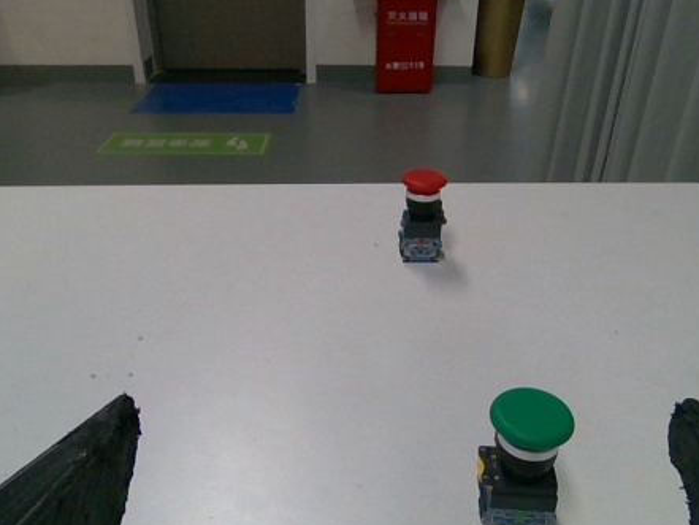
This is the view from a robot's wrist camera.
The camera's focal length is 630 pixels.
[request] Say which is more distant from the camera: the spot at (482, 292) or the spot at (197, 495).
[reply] the spot at (482, 292)
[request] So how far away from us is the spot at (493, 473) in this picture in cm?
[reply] around 29.5 centimeters
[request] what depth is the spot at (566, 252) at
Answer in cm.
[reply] around 57.0 centimeters
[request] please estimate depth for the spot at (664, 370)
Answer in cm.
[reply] around 43.7 centimeters
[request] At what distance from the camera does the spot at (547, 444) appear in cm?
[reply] around 26.0 centimeters
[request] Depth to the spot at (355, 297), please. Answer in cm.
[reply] around 50.3 centimeters
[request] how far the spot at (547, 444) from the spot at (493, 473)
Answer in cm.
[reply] around 4.5 centimeters
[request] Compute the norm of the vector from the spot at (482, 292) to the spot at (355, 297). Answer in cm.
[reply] around 10.3 centimeters
